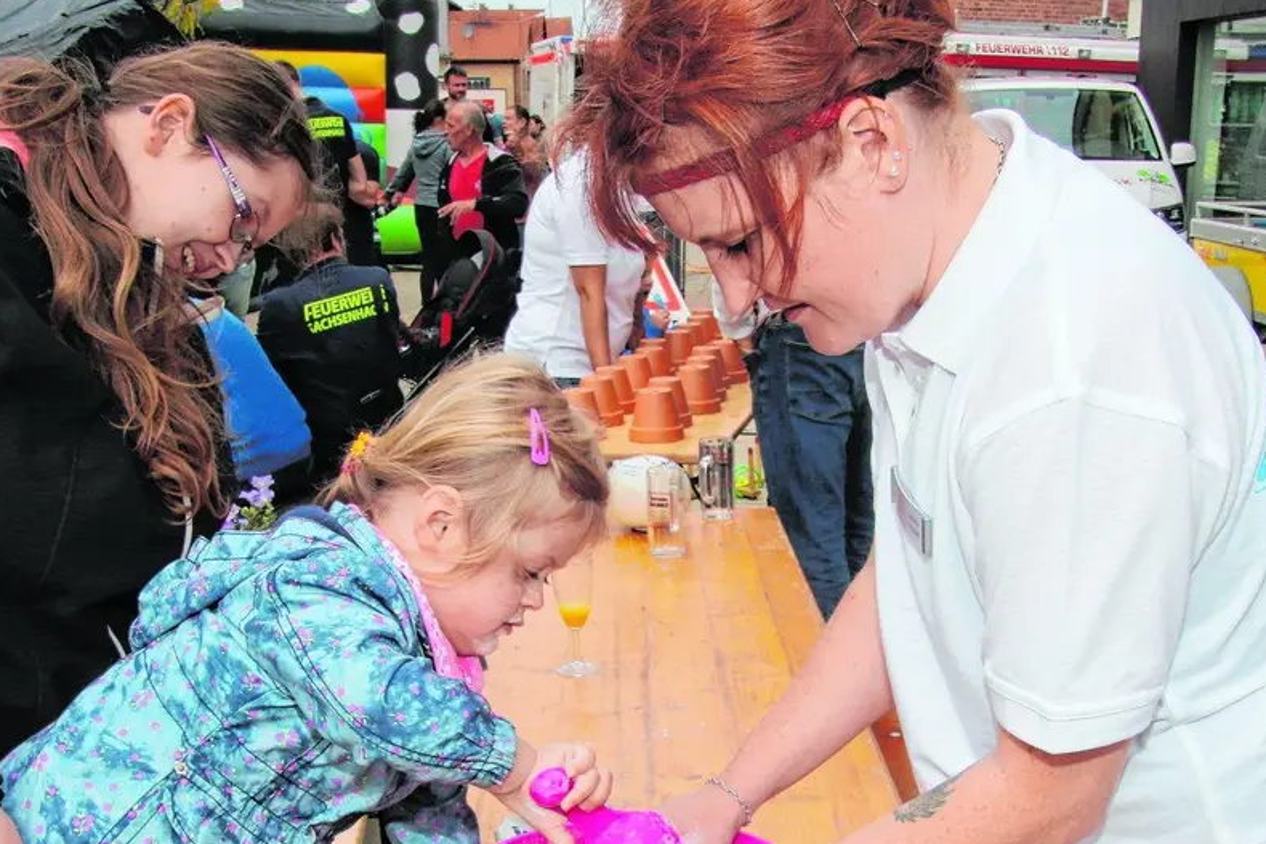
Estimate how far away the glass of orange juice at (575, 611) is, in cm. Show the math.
Edge pixels: (577, 557), (584, 678)
True size ≈ 23.3 cm
Size in the image = √((584 − 577)² + (678 − 557)²) = 121 px
Focal length ≈ 1490 px
Depth = focal length × true size ÷ size in the image = 1490 × 23.3 ÷ 121 = 286.9 cm
